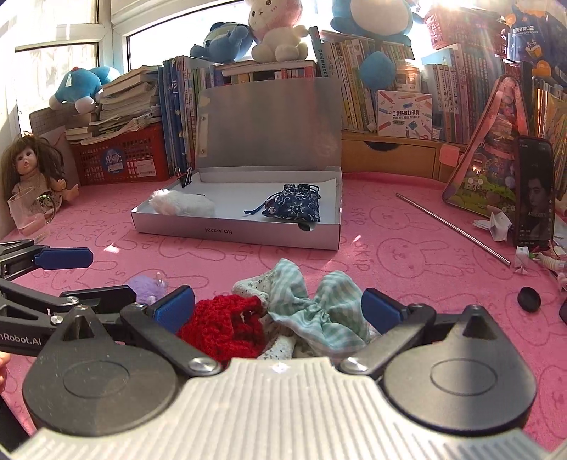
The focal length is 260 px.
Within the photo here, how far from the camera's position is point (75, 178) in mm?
640

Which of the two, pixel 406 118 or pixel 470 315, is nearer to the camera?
pixel 470 315

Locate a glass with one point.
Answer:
(27,216)

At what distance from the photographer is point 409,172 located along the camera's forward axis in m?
0.487

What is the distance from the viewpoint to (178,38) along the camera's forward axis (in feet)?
2.146

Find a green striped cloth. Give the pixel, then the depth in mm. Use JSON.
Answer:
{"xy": [312, 311], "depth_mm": 156}

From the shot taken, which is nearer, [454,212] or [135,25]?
[454,212]

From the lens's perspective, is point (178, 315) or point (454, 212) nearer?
point (178, 315)

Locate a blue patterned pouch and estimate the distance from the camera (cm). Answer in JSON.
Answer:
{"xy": [292, 205], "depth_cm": 35.2}

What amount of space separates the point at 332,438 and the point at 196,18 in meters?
0.941

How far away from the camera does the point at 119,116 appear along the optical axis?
48.0cm

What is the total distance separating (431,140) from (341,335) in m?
0.477

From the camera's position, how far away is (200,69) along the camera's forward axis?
0.505 meters

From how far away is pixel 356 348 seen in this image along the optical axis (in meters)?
0.143

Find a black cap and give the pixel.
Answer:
(529,299)

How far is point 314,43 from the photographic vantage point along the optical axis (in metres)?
0.456

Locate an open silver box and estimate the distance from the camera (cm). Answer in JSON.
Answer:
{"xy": [234, 235], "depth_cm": 31.9}

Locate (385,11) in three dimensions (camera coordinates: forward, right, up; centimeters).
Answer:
(40.0, 22.9, 46.8)

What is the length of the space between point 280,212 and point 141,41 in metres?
0.871

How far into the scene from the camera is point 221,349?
11.5 centimetres

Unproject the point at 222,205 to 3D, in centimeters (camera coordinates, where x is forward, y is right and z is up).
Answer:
(42.9, -9.5, 3.3)

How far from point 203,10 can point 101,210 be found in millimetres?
668

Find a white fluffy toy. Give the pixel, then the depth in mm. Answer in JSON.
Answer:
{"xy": [181, 204], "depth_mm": 331}
